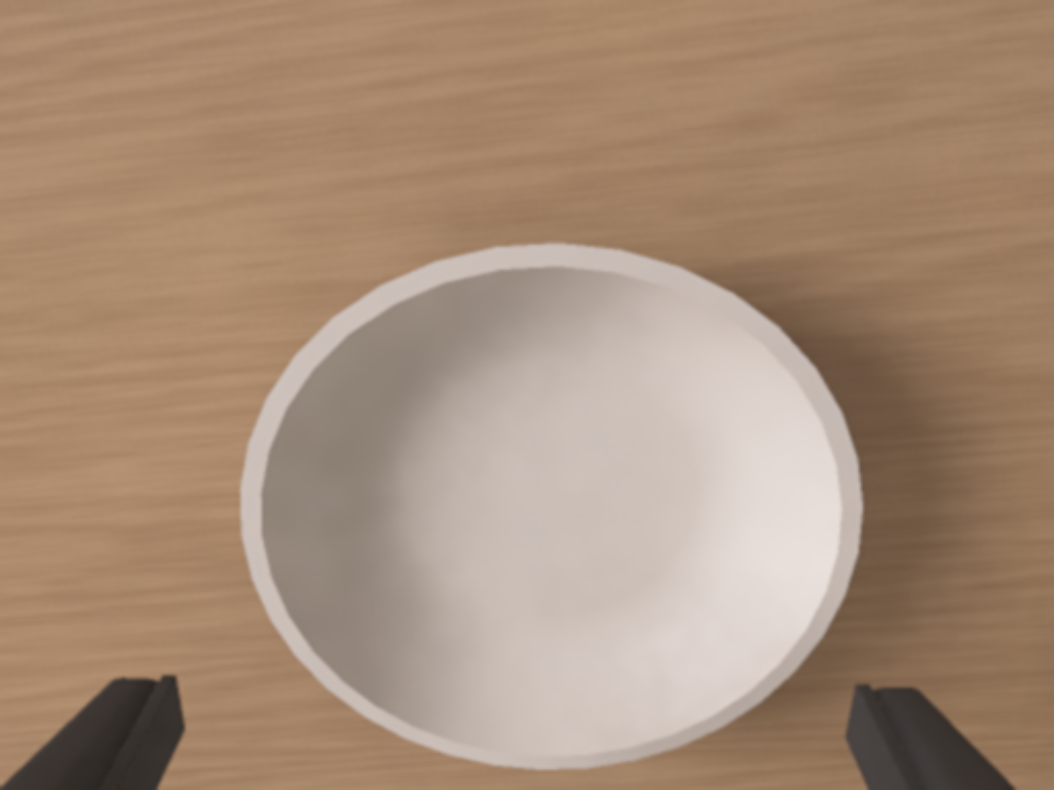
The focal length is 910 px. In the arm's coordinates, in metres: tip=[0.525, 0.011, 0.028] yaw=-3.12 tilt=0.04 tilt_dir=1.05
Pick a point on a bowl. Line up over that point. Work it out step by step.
Bowl: pixel (550, 507)
Spot straight below the gripper: (525, 508)
Gap right in the image ≈ 0.004 m
Gap up in the image ≈ 0.001 m
Image right, in the arm's axes = (cos(yaw), sin(yaw)) = (cos(-3.12), sin(-3.12)) = (-1.000, -0.022)
Image up, in the arm's axes = (-sin(yaw), cos(yaw)) = (0.022, -1.000)
Move = gap right * image right + gap up * image up = 0.004 * (-1.000, -0.022) + 0.001 * (0.022, -1.000) = (-0.004, -0.001) m
New position = tip + move = (0.525, 0.011) + (-0.004, -0.001) = (0.521, 0.010) m
Length of the move = sqrt((-0.004)^2 + (-0.001)^2) = 0.004 m
Already lined up (within 0.02 m)? 0.004 < 0.02, so yes
